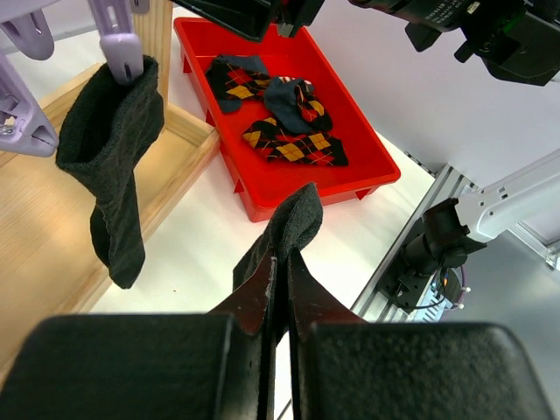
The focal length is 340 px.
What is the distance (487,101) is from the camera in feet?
2.202

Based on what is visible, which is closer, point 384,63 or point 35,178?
point 35,178

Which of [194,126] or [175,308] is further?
[194,126]

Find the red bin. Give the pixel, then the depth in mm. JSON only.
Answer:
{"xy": [274, 191], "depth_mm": 591}

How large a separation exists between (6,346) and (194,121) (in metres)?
0.382

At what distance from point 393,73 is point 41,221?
27.88 inches

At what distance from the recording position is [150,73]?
0.577ft

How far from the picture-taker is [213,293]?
475mm

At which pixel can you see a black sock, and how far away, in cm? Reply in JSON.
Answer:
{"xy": [293, 219], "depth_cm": 14.1}

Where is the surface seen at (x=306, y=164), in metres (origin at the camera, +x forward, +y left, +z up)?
(0.649, -0.041, 0.088)

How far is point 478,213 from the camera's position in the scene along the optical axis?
461mm

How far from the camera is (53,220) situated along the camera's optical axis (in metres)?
0.453

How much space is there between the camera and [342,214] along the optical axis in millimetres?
620

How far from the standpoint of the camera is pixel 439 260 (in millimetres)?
517

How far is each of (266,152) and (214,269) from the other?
23.4 centimetres

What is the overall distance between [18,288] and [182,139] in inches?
12.40

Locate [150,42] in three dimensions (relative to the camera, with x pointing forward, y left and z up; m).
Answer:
(0.444, 0.175, 0.221)

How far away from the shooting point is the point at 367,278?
568 mm

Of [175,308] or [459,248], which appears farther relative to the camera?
[459,248]
